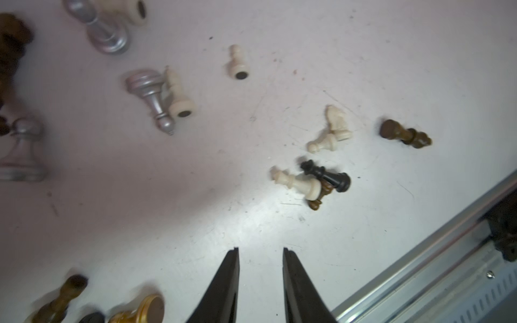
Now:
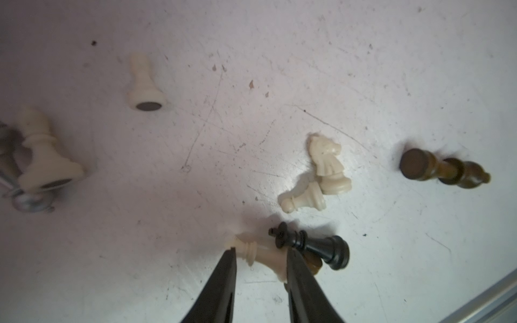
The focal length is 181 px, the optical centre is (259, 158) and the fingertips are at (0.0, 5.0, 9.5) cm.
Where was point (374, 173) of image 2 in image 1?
[364, 135]
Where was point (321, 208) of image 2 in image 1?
[334, 149]
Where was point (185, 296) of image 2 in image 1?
[242, 209]
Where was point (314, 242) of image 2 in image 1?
[329, 174]
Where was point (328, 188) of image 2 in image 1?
[339, 135]
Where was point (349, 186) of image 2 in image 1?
[351, 135]
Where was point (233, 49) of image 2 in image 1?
[286, 50]
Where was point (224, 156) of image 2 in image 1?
[276, 113]
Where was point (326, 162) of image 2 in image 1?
[337, 121]
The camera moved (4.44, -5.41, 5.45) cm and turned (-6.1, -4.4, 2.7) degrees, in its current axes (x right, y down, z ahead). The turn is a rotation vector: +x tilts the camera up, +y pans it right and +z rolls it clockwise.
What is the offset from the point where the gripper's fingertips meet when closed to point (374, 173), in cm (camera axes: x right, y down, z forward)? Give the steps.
Same point in image 1: (364, 135)
Lens distortion: small
Corrected for the turn = (364, 135) rotated by (6.1, 4.4, -2.7) degrees = (384, 108)
Parallax in y = 108 - 173 = -65 px
Pixels from centre = 108 - 158 = -50 px
Depth = (focal length * move down - pixels from centre * move ahead) / parallax = (181 * (-5.41) - (-50) * 5.45) / (-65) = (-979.21 - (-272.5)) / (-65) = -706.71 / (-65) = 10.9 cm
Right of the camera = (x - centre x) * depth / focal length = (374 - 259) * 10.9 / 181 = 6.9 cm
Down from the camera = (y - centre y) * depth / focal length = (173 - 158) * 10.9 / 181 = 0.9 cm
From the fingertips = (right, down, depth) - fingertips = (6.9, 0.9, 10.9) - (0.0, 5.0, 9.5) = (6.9, -4.1, 1.4) cm
Between the fingers? no
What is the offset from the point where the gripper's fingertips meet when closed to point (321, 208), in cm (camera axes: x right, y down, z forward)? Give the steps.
Same point in image 1: (334, 149)
Lens distortion: small
Corrected for the turn = (334, 149) rotated by (6.1, 4.4, -2.7) degrees = (351, 125)
Parallax in y = 125 - 208 = -83 px
Pixels from centre = 125 - 158 = -33 px
Depth = (focal length * move down - pixels from centre * move ahead) / parallax = (181 * (-5.41) - (-33) * 5.45) / (-83) = (-979.21 - (-179.85)) / (-83) = -799.36 / (-83) = 9.6 cm
Right of the camera: about 3.3 cm
Down from the camera: about 2.5 cm
From the fingertips = (right, down, depth) - fingertips = (3.3, 2.5, 9.6) - (0.0, 5.0, 9.5) = (3.3, -2.5, 0.1) cm
Between the fingers? no
